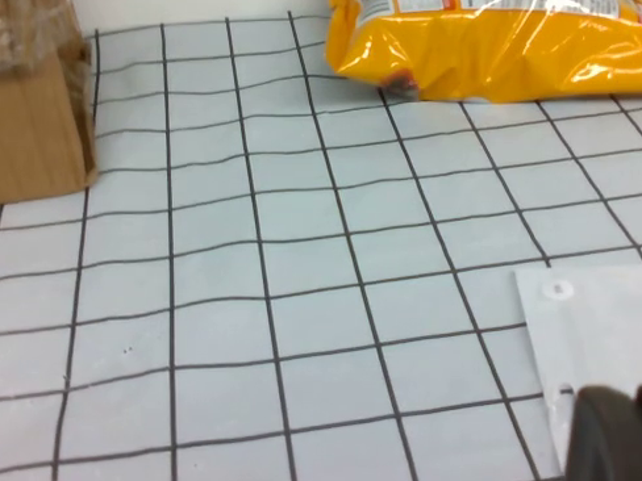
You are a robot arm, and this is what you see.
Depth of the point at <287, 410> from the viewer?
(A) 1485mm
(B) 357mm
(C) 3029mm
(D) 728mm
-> (B) 357mm
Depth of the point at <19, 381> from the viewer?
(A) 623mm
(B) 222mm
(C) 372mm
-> (C) 372mm
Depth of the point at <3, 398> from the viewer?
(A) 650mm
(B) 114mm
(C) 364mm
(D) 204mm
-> (C) 364mm
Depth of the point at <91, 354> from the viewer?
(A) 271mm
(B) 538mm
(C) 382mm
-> (C) 382mm
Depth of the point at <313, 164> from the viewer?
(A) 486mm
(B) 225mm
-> (A) 486mm
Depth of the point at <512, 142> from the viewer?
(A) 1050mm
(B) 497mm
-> (B) 497mm
